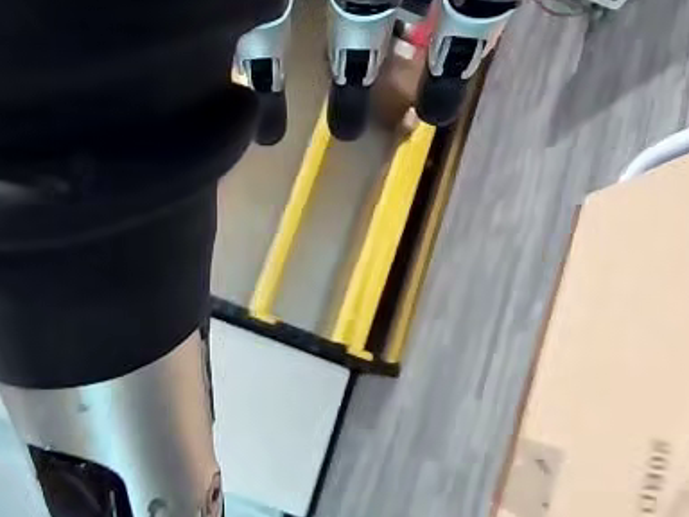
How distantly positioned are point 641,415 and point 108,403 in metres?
0.262

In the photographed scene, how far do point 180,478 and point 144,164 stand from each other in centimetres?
5.4

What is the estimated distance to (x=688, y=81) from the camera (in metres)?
1.169

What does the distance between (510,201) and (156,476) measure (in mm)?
1653

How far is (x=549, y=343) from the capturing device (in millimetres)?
359

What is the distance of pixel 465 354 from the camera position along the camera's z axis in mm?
1543

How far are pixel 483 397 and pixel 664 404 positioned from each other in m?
1.175

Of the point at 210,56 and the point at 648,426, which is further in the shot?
the point at 648,426

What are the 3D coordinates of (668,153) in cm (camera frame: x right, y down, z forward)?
(21.6, -7.1, 39.6)

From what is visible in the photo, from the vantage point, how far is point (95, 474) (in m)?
0.074

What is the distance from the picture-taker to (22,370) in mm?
63

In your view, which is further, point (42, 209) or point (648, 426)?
point (648, 426)

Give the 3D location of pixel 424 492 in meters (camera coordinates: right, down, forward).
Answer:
(0.205, 0.610, 1.458)

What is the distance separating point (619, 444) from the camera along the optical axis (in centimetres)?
27.1

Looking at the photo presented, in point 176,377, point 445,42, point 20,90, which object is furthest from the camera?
point 445,42

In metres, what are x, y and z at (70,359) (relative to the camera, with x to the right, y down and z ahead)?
(-0.034, 0.013, 0.064)

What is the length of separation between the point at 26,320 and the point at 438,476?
149.7 cm

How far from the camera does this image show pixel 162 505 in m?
0.083

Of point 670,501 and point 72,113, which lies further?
point 670,501

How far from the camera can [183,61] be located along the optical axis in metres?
0.050

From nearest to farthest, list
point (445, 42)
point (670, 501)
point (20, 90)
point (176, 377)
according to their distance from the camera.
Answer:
1. point (20, 90)
2. point (176, 377)
3. point (445, 42)
4. point (670, 501)

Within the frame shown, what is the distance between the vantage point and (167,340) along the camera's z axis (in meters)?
0.069

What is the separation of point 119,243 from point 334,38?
0.107 meters
